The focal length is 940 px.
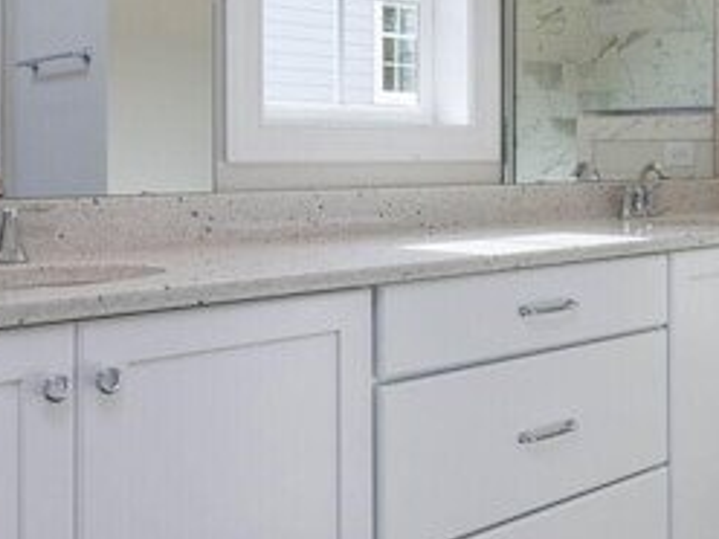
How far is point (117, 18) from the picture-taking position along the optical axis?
1831mm

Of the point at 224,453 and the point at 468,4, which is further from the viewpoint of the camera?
the point at 468,4

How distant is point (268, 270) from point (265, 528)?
1.15ft

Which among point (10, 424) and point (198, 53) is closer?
point (10, 424)

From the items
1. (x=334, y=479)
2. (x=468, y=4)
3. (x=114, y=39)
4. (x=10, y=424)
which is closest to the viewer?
(x=10, y=424)

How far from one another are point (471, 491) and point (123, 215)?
81 centimetres

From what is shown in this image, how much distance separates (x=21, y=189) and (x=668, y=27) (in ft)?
6.17

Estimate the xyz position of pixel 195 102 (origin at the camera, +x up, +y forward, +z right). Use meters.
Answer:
(0.33, 1.92, -0.31)

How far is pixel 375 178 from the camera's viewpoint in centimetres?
219

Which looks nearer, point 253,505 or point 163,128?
point 253,505

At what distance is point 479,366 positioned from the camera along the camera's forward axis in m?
1.59

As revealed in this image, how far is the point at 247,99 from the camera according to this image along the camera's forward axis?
1.98m

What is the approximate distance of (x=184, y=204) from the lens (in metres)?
1.91

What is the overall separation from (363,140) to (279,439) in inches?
36.5

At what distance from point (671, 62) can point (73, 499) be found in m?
2.15

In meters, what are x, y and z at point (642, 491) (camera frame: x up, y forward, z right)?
(-0.44, 1.85, 0.56)

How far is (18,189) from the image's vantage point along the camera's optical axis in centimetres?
177

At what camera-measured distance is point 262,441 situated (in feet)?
4.53

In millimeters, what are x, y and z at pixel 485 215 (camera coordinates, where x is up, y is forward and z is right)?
(133, 2321, 313)

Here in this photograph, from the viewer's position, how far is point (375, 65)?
2.29 m

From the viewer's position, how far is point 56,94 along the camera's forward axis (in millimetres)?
1789

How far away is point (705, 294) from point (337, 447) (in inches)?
36.2

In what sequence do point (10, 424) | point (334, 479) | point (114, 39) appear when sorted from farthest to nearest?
point (114, 39) → point (334, 479) → point (10, 424)
